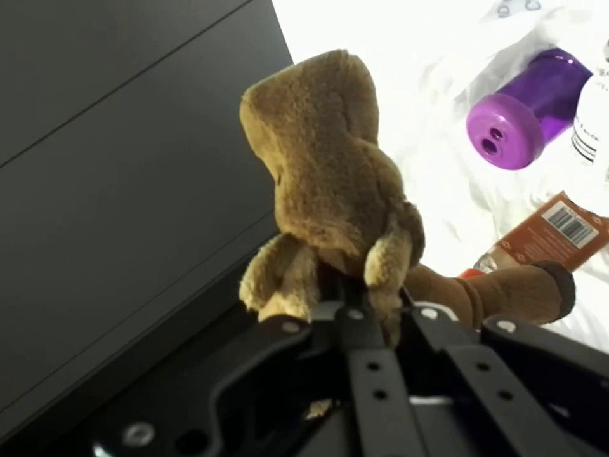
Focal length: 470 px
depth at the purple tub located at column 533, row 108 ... 24.8 cm.
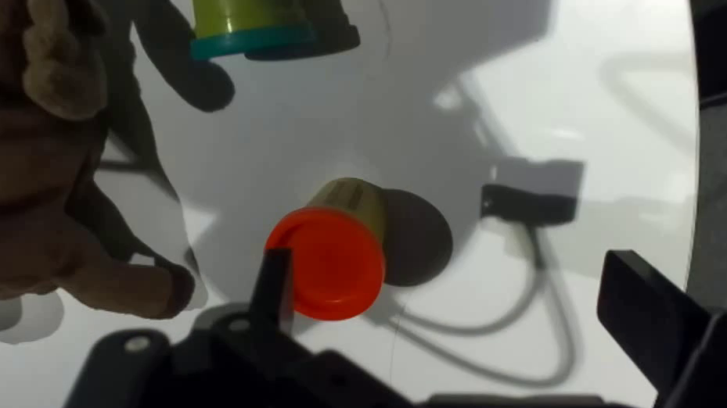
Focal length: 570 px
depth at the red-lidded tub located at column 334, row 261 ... 24.1 cm.
